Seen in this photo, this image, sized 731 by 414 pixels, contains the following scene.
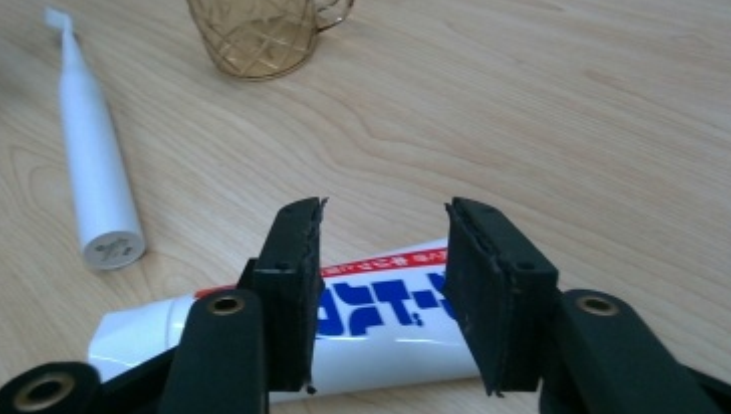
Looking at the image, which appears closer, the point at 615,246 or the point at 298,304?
the point at 298,304

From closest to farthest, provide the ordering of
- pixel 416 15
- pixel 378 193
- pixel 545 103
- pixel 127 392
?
pixel 127 392
pixel 378 193
pixel 545 103
pixel 416 15

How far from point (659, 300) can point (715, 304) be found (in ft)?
0.064

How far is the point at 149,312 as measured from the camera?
0.468 feet

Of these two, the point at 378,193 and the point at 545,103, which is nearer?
the point at 378,193

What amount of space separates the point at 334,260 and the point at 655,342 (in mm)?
138

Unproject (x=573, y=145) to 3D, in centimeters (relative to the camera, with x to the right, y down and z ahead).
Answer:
(10.2, -3.0, 21.9)

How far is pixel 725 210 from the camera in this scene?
19.3 centimetres

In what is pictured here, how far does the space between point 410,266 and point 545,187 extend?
0.086 meters

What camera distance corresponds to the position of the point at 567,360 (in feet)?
0.215

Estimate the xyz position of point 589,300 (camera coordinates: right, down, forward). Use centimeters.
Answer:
(3.6, 1.5, 7.2)

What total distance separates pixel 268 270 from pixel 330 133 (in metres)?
0.169

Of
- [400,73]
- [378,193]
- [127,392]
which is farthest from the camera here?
[400,73]

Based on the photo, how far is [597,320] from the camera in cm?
6.7

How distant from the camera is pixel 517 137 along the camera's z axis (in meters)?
0.224

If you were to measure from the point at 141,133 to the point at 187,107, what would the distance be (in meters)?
0.030

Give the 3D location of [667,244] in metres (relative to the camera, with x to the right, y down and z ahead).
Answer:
(0.125, 0.015, 0.185)

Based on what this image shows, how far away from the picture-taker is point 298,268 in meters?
0.074

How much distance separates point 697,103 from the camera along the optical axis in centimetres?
23.1

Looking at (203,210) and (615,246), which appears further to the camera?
(203,210)

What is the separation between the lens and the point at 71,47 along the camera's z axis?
0.276 metres

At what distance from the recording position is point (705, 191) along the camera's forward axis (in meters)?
0.199

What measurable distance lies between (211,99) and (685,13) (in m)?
0.296
